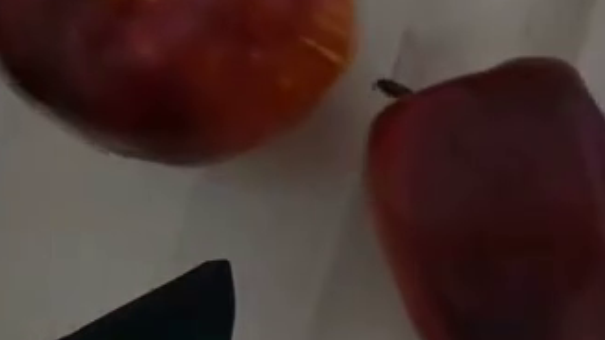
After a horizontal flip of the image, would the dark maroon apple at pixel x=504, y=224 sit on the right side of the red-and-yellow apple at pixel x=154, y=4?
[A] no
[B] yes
A

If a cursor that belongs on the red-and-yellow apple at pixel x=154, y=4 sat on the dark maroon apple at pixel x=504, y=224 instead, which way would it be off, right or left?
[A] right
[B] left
A

